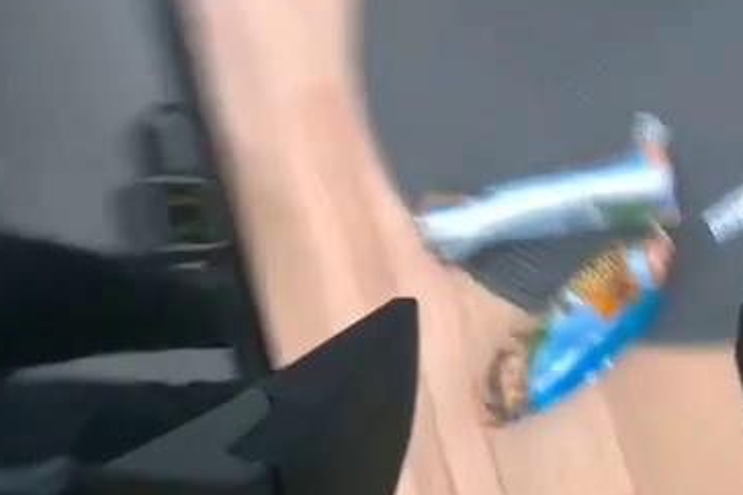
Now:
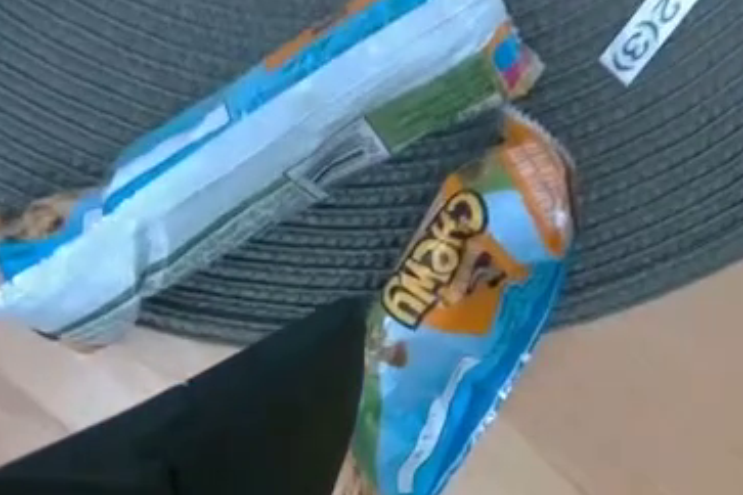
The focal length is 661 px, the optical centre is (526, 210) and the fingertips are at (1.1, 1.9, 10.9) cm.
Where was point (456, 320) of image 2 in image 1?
[599, 305]
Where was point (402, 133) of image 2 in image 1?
[610, 217]
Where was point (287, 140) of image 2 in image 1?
[565, 203]
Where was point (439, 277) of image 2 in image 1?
[600, 279]
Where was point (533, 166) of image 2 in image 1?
[657, 250]
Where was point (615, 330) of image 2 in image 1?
[670, 364]
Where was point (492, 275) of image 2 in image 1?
[623, 289]
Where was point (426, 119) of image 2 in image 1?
[622, 216]
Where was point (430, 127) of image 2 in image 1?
[622, 220]
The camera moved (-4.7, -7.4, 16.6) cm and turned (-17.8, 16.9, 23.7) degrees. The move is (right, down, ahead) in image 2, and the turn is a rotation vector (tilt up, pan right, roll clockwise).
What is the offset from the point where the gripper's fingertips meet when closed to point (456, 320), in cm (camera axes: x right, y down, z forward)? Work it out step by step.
Same point in image 1: (599, 305)
Lens distortion: small
Without the rotation = (599, 305) rotated by (17.8, -16.9, -23.7) degrees = (396, 105)
Shift in y = 105 − 320 = -215 px
Pixels from centre = 105 − 210 = -105 px
Depth = (focal length × move down − pixels from centre × move ahead) / shift = (661 × (-7.4) − (-105) × 16.6) / (-215) = (-4891.4 − (-1743)) / (-215) = -3148.4 / (-215) = 14.6 cm
Right of the camera = (x − centre x) × depth / focal length = (456 − 526) × 14.6 / 661 = -1.5 cm
Down from the camera = (y − centre y) × depth / focal length = (320 − 210) × 14.6 / 661 = 2.4 cm
From the fingertips = (right, down, depth) − fingertips = (-1.5, 2.4, 14.6) − (1.1, 1.9, 10.9) = (-2.6, 0.5, 3.7) cm
If I closed now, would that point be between the fingertips? no
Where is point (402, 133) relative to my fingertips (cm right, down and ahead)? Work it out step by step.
Same point in image 1: (610, 217)
Lens distortion: small
Without the rotation = (610, 217) rotated by (17.8, -16.9, -23.7) degrees = (368, 14)
Shift in y = 14 − 133 = -119 px
Pixels from centre = 14 − 210 = -196 px
Depth = (focal length × move down − pixels from centre × move ahead) / shift = (661 × (-7.4) − (-196) × 16.6) / (-119) = (-4891.4 − (-3253.6)) / (-119) = -1637.8 / (-119) = 13.8 cm
Right of the camera = (x − centre x) × depth / focal length = (402 − 526) × 13.8 / 661 = -2.6 cm
Down from the camera = (y − centre y) × depth / focal length = (133 − 210) × 13.8 / 661 = -1.6 cm
From the fingertips = (right, down, depth) − fingertips = (-2.6, -1.6, 13.8) − (1.1, 1.9, 10.9) = (-3.7, -3.5, 2.9) cm
If I closed now, would that point be between the fingertips? no
